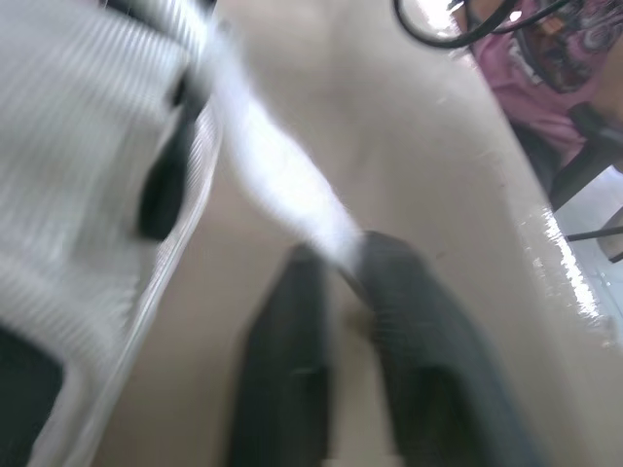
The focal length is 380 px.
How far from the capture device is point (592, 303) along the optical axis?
0.191 meters

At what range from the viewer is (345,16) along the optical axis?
27.3 centimetres

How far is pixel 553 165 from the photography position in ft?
2.548

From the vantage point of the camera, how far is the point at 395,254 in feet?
0.260

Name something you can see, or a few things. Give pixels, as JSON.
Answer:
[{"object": "white band", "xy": [281, 184]}]

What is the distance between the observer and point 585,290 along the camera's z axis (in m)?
0.196

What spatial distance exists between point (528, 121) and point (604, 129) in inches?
6.37

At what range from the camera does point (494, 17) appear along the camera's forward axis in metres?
0.172

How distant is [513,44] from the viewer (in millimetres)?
771

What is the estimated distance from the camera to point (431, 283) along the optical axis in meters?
0.075

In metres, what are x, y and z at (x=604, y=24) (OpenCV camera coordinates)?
(0.490, -0.347, 0.644)

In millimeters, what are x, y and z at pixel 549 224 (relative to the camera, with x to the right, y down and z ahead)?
(136, -4, 220)
